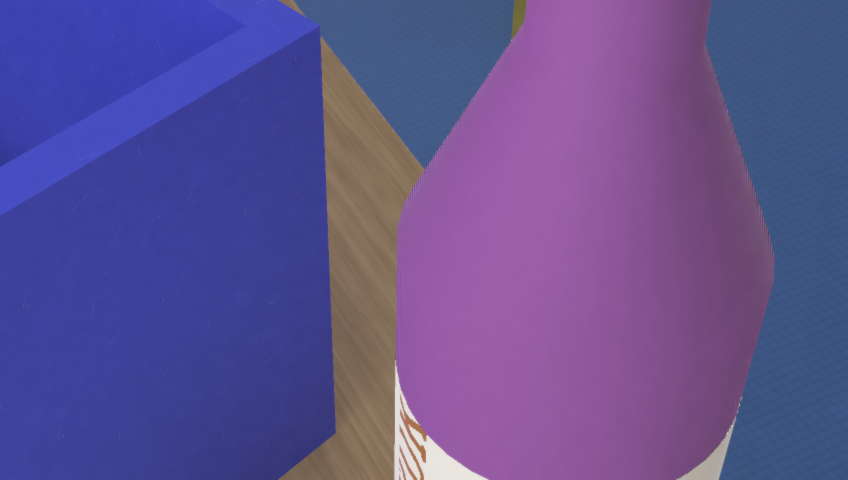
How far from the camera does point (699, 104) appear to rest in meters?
0.25

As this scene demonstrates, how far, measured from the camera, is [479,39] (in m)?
1.85

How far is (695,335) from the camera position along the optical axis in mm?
264

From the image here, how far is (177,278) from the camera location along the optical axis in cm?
37.5

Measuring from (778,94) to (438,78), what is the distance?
1.384 ft

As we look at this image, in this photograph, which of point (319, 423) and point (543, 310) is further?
point (319, 423)

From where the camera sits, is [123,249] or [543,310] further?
[123,249]

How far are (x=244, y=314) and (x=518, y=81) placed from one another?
176mm

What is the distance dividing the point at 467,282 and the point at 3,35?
0.27 m

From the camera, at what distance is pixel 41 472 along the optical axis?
373mm

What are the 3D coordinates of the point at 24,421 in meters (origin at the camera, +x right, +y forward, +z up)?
(-0.099, 0.357, -0.045)

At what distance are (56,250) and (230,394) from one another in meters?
0.10

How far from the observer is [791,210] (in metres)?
1.63

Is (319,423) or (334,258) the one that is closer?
(319,423)

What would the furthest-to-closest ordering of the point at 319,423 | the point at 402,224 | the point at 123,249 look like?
the point at 319,423 > the point at 123,249 > the point at 402,224

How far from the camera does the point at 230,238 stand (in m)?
0.38

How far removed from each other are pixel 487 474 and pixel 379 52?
1.56m

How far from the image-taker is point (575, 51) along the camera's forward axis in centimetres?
23.9

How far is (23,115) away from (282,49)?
0.17 meters

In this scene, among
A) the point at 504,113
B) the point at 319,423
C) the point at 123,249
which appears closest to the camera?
the point at 504,113

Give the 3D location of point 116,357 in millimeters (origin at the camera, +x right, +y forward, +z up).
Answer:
(-80, 372, -30)

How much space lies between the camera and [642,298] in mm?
257

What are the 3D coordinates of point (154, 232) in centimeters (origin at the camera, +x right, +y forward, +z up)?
(-6.7, 35.8, 0.2)
